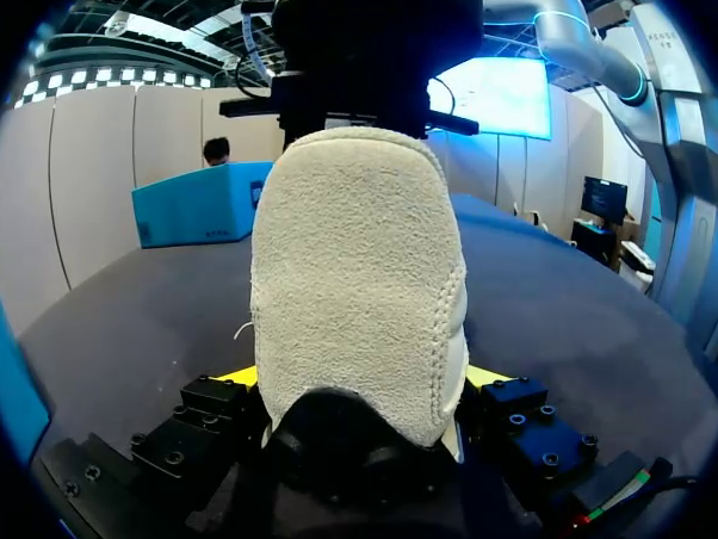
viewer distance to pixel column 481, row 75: 130 centimetres
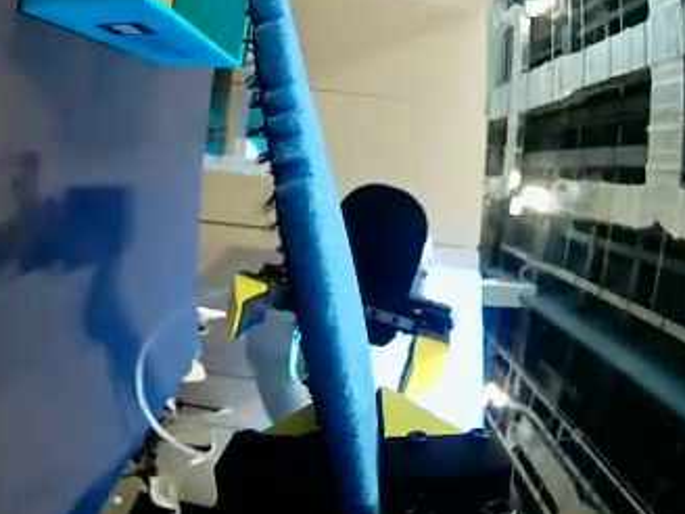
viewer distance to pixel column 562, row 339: 521 centimetres
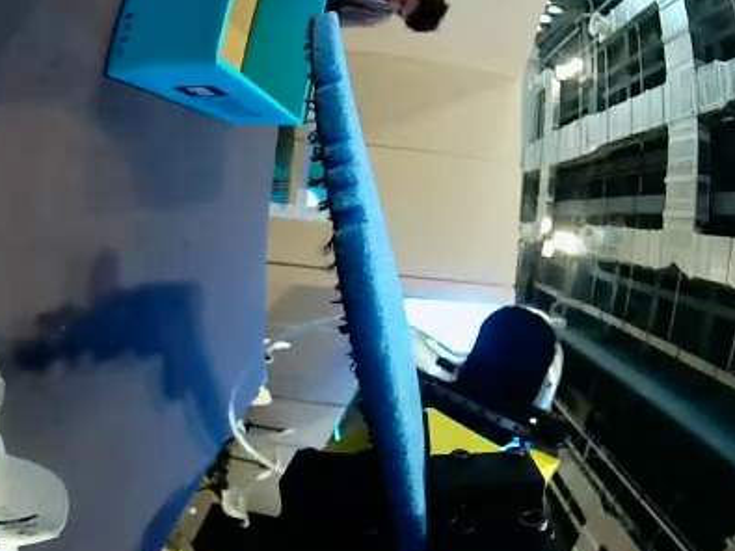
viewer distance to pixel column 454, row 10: 204 centimetres
